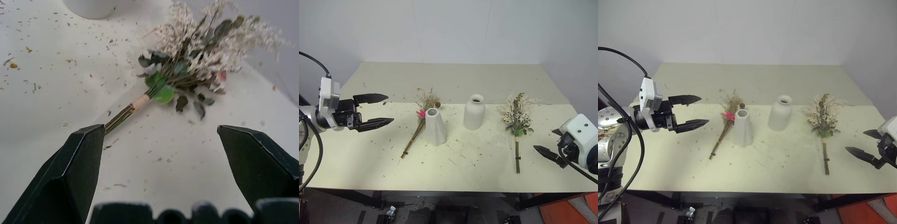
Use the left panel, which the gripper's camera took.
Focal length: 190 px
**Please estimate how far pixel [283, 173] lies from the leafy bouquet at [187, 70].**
Roughly 7.9 in.

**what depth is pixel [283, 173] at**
Roughly 2.4 in.

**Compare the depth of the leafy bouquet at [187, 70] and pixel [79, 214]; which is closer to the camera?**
Pixel [79, 214].

